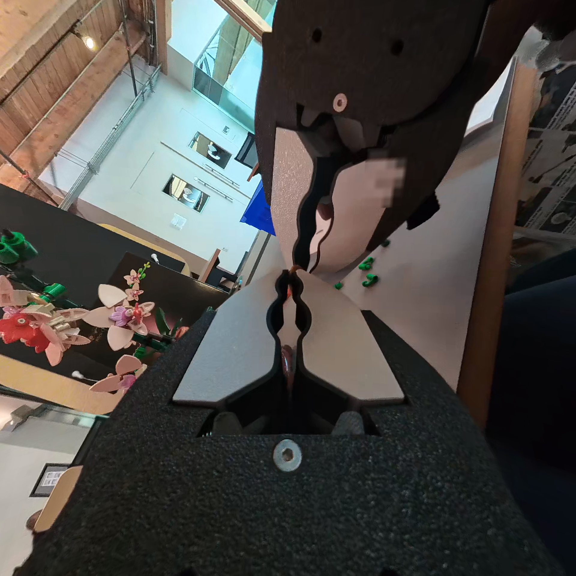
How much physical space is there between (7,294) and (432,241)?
0.266 meters

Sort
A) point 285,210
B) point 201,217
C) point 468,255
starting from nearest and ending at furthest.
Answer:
point 285,210, point 468,255, point 201,217

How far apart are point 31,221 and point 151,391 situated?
2.139ft

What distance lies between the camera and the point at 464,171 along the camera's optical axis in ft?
0.625

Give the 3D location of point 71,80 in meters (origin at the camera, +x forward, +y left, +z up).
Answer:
(3.491, 3.131, 2.997)

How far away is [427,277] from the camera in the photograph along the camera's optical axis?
175mm

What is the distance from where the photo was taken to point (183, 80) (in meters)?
4.782

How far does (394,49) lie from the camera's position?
81 millimetres

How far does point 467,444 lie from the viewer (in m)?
0.054

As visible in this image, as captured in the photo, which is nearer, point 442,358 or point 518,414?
point 442,358

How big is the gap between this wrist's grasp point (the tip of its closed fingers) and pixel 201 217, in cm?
520.3

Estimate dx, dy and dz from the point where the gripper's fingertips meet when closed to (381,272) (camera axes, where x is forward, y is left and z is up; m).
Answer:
(0.078, -0.085, 0.005)

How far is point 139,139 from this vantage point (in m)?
4.433

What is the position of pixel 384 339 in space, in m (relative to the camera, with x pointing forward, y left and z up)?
(0.082, -0.033, -0.017)

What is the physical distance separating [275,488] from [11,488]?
18.953 ft

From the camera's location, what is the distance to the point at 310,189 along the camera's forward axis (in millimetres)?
120

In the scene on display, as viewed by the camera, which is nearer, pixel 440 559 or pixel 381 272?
pixel 440 559

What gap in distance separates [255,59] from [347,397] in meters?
6.691

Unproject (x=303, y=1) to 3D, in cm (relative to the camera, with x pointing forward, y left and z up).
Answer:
(8.7, -0.6, 10.3)

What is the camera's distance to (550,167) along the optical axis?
1.499ft

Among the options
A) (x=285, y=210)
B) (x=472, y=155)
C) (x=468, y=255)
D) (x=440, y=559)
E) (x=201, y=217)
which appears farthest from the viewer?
(x=201, y=217)

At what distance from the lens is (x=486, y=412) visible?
0.132m

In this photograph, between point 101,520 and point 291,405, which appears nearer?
point 101,520

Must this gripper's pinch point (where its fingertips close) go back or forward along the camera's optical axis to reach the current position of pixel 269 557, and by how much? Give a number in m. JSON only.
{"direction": "back", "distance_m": 0.106}

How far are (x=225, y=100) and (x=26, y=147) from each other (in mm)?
3428

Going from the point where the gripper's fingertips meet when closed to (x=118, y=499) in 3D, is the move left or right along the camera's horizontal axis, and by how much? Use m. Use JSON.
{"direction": "left", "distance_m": 0.031}

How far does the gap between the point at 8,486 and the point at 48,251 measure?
5.282 metres
